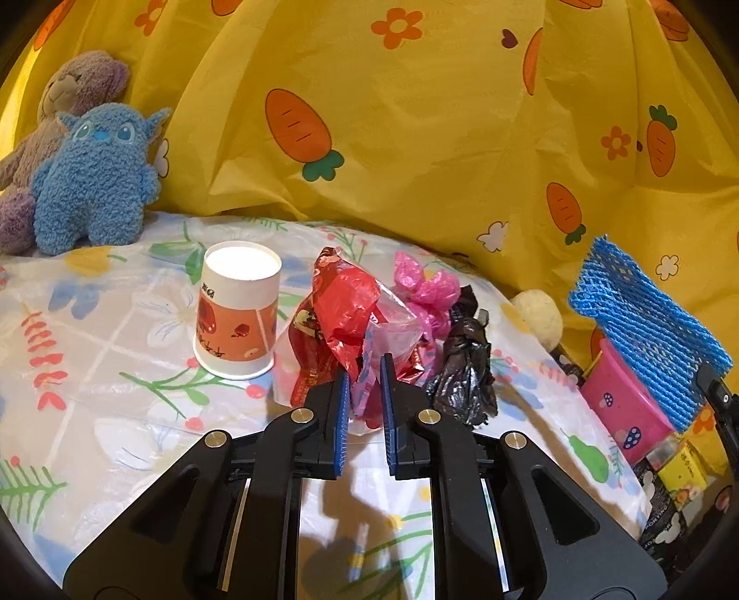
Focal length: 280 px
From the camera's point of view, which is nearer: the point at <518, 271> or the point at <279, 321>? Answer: point at <279, 321>
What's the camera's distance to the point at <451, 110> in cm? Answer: 31.1
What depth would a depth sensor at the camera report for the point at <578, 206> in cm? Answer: 47.6
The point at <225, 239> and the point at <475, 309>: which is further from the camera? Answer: point at <225, 239>
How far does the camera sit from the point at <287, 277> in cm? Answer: 31.5
